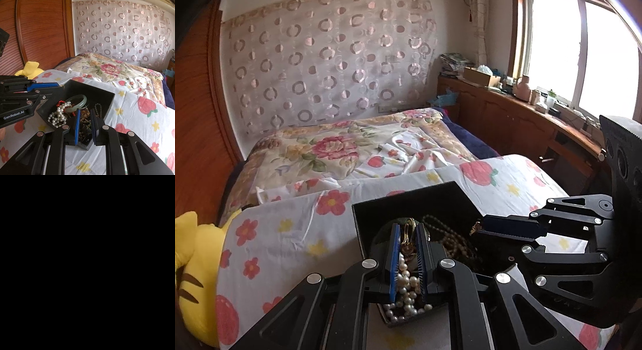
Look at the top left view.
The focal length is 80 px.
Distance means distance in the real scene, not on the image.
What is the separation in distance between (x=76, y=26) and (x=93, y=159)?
7.783 feet

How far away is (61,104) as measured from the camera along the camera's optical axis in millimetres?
200

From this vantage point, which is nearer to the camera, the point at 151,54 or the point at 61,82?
the point at 61,82

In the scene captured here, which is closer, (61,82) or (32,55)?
(61,82)

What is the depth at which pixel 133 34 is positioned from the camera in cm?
130.4

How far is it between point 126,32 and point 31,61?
1810 millimetres

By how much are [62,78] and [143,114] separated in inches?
12.98

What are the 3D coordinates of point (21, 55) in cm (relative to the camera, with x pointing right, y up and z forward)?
(-66.0, 33.0, 59.7)

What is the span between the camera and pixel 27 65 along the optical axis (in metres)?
0.506

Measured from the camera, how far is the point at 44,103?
0.161 m

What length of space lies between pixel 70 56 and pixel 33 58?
669mm

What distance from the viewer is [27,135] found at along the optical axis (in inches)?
5.75

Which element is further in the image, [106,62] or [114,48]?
[114,48]

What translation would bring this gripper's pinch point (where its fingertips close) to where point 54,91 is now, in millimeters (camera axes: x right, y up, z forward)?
(-52, 35, 3)

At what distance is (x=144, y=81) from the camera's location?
30.55 inches

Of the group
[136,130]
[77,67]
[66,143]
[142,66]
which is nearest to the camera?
[66,143]

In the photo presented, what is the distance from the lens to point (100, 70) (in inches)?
36.64

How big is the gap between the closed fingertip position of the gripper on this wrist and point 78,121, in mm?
39

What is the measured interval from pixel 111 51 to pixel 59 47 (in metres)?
1.254

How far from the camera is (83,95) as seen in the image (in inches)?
8.45

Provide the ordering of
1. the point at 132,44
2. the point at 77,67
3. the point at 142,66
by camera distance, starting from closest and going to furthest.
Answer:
the point at 77,67 < the point at 132,44 < the point at 142,66

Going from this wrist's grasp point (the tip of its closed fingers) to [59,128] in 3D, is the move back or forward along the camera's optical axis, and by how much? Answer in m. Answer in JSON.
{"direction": "back", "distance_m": 0.055}

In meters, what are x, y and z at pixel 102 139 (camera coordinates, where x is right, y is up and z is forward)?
(0.014, -0.048, 0.066)

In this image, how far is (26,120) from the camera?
0.596 ft

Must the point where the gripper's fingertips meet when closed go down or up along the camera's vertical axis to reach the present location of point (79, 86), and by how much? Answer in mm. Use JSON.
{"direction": "up", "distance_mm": 43}

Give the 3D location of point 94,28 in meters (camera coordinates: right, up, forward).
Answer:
(0.182, 1.391, 1.604)

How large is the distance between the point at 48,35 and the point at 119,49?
59.88 inches
